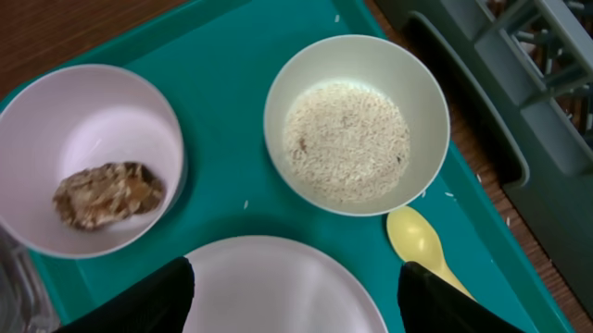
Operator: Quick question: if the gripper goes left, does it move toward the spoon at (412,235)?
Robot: no
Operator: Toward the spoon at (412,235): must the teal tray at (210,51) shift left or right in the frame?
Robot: right
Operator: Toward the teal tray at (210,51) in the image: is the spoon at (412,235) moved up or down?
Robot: up
